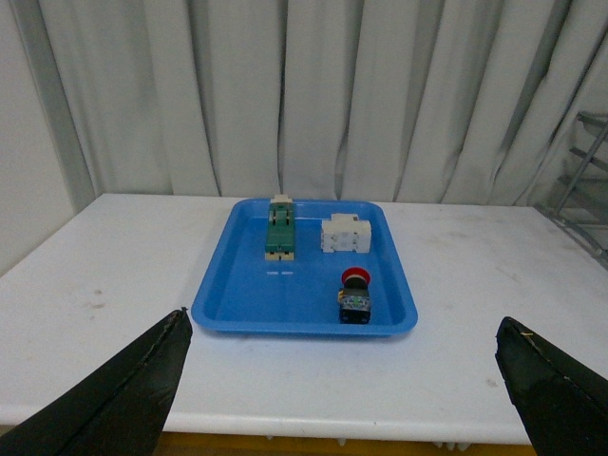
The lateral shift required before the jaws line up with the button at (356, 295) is 6 centimetres to the right.
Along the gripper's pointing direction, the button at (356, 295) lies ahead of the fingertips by 28 centimetres.
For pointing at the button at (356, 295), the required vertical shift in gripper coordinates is down.
